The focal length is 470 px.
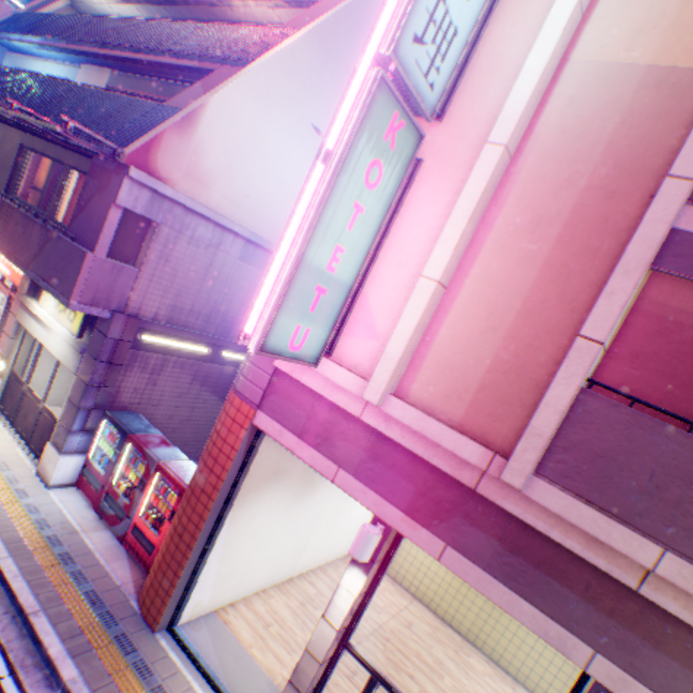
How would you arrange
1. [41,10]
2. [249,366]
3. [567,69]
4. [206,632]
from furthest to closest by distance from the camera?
[41,10] → [206,632] → [249,366] → [567,69]

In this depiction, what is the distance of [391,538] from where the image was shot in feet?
20.7

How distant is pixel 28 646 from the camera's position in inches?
263

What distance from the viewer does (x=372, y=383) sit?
6.20 meters

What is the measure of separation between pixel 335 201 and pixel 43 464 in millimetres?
9576

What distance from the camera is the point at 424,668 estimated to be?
34.0 ft

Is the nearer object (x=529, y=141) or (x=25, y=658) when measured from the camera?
(x=529, y=141)

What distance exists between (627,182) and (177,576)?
8.64 meters

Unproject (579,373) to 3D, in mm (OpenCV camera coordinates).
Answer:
(2414, 298, 5051)

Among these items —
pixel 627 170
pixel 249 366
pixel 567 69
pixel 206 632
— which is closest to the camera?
pixel 627 170

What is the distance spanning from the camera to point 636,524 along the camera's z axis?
185 inches

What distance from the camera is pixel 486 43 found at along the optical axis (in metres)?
6.57

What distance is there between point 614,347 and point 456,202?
2742 mm

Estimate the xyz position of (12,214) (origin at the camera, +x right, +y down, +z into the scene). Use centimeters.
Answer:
(-814, -320, 1104)

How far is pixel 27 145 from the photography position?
46.3 ft

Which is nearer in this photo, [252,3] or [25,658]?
[25,658]

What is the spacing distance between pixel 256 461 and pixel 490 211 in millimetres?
5421

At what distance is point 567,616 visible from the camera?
16.5ft

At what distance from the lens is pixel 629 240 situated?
199 inches

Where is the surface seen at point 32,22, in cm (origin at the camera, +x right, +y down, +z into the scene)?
(-1249, -1281, 1849)

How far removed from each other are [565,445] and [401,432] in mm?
1911

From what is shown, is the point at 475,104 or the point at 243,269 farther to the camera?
the point at 243,269

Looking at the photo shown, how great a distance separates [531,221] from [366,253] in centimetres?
205
